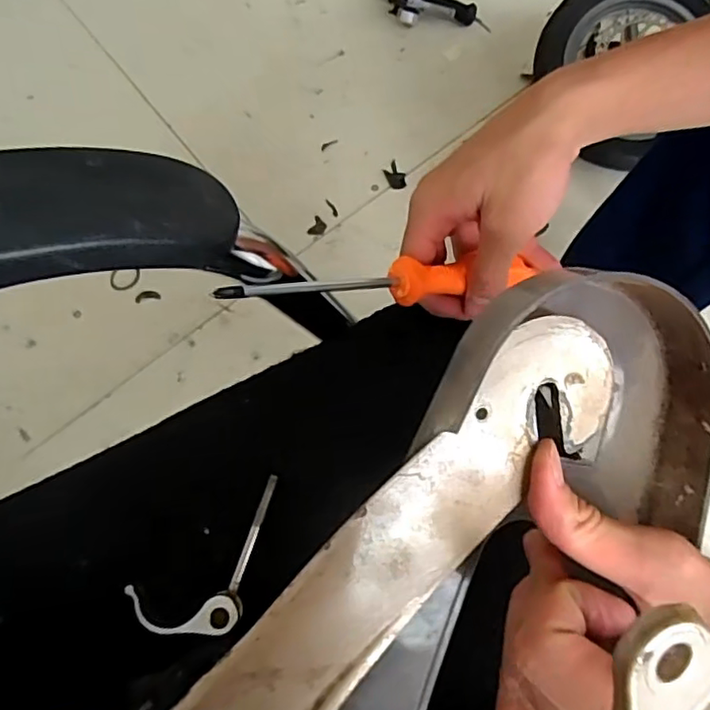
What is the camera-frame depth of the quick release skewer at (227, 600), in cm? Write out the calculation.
Opposite edges: (124, 596), (278, 478)
Physical size across the view ≈ 9.8 cm
Size in pixels = √((278 − 124)² + (596 − 478)²) = 194 px
Focal length ≈ 610 px
Depth = focal length × physical size / size in pixels = 610 × 9.8 / 194 = 30.8 cm
